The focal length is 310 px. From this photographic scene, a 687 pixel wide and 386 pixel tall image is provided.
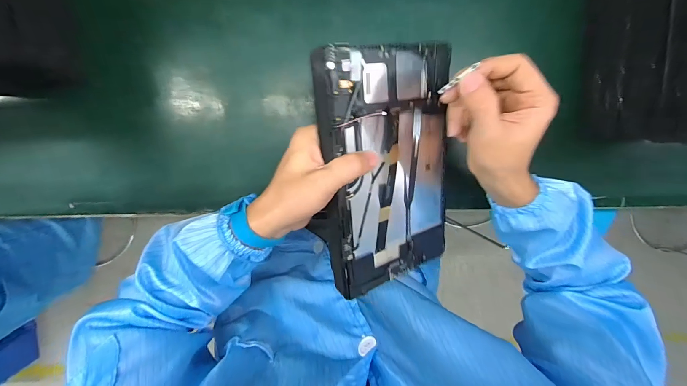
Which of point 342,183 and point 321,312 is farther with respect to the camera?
point 321,312

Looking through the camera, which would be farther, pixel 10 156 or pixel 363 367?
pixel 10 156

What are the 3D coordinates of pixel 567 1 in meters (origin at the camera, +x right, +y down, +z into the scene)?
(0.275, -0.235, 0.380)

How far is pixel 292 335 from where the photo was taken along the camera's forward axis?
0.34 m

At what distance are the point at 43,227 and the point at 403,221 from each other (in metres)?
0.78

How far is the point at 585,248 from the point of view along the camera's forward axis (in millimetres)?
326

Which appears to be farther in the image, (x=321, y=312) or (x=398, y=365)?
(x=321, y=312)

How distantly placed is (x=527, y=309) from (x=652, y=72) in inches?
11.02

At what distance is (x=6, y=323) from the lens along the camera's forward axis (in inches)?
22.76

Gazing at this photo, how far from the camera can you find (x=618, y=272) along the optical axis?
1.156ft

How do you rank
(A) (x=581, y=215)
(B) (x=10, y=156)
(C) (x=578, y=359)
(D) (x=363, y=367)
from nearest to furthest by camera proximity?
(D) (x=363, y=367), (C) (x=578, y=359), (A) (x=581, y=215), (B) (x=10, y=156)

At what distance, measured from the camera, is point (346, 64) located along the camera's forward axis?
25.5 cm

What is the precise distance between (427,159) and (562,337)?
22.6cm

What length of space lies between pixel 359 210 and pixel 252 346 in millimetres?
173

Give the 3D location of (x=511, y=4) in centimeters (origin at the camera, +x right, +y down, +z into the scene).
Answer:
(21.6, -24.3, 40.0)

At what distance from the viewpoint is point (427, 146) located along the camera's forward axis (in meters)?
0.34

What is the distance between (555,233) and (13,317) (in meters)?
0.90

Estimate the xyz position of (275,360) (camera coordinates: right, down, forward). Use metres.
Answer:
(-0.067, 0.166, 0.308)

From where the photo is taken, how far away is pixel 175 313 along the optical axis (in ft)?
1.09

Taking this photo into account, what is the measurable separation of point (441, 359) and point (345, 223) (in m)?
0.16

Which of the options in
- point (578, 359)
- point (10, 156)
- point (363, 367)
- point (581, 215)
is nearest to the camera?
point (363, 367)

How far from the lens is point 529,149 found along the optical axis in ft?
0.92

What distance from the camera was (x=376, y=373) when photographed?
276 millimetres
